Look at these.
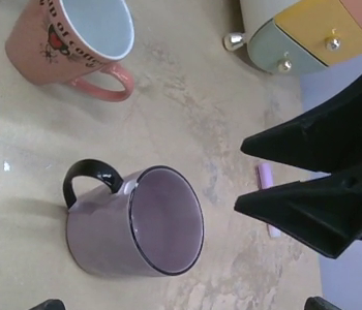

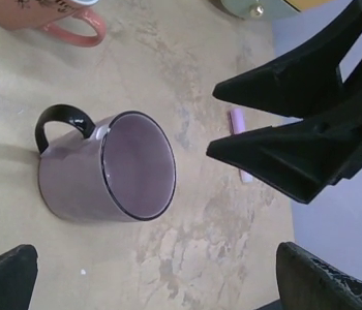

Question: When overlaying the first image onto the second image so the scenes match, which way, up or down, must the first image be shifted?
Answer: up

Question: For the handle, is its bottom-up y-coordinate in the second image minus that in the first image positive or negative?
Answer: positive

